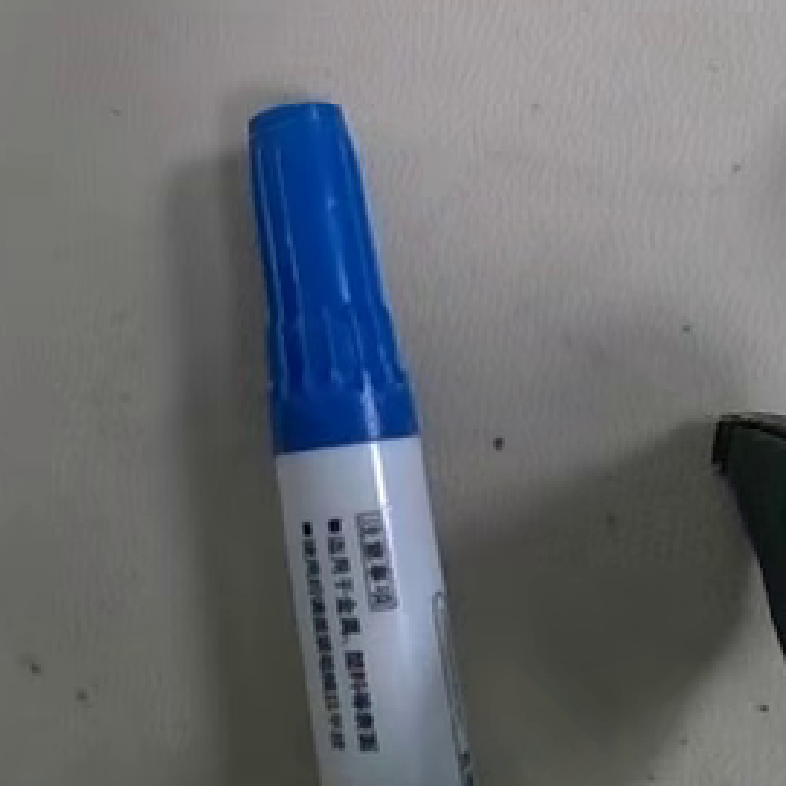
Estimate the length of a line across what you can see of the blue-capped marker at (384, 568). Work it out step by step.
Real size: about 1.3 cm
Edge pixels: (290, 582), (439, 561)
Apparent size = sqrt((439 - 290)^2 + (582 - 561)^2) = 150 px
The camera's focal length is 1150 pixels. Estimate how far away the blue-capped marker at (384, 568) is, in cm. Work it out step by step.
Depth = focal length * real size / apparent size = 1150 * 1.3 / 150 = 10.0 cm
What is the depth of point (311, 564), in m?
0.099
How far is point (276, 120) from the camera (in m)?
0.110
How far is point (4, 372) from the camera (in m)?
0.120
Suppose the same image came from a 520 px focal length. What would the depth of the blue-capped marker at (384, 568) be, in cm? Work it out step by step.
Depth = focal length * real size / apparent size = 520 * 1.3 / 150 = 4.5 cm
